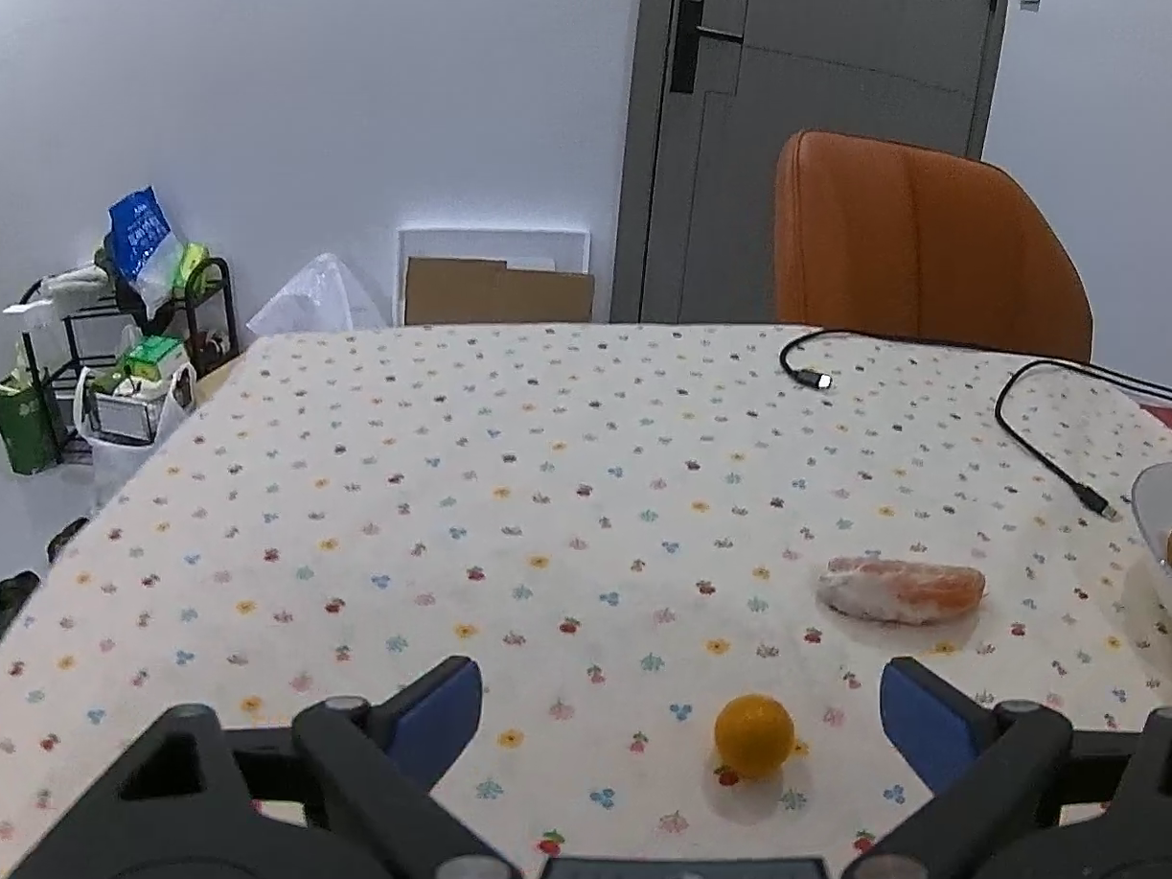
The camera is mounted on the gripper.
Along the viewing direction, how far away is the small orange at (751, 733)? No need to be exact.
20 centimeters
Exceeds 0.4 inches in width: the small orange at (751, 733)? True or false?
True
